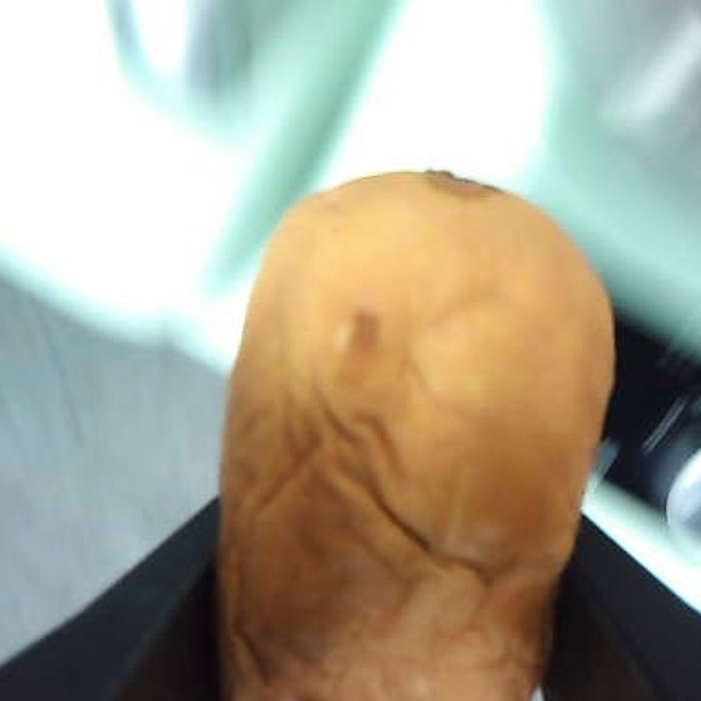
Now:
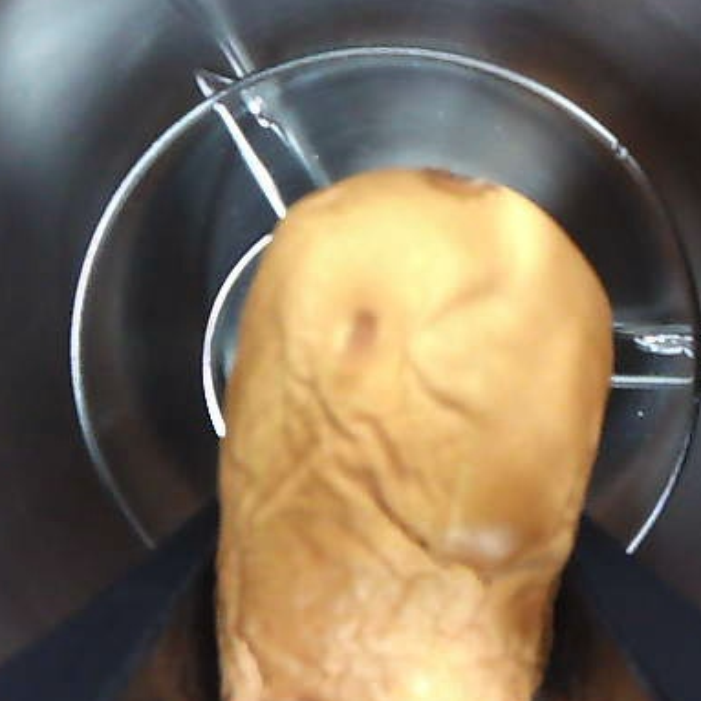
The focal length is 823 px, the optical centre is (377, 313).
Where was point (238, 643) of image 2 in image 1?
moved
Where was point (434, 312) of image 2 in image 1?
moved
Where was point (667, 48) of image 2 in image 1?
out of view
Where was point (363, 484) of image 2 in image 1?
moved
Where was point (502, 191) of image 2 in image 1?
moved
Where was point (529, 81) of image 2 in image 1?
out of view
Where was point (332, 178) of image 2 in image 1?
out of view
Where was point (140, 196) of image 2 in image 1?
out of view
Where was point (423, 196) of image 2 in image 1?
moved
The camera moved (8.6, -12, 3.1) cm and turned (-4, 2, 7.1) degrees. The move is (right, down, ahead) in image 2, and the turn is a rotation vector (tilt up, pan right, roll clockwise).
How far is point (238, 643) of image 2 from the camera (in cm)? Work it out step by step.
Same point in image 1: it moved, so can't triangulate
Depth ≈ 8.1 cm
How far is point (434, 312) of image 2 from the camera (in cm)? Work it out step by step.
Same point in image 1: it moved, so can't triangulate
Depth ≈ 6.8 cm
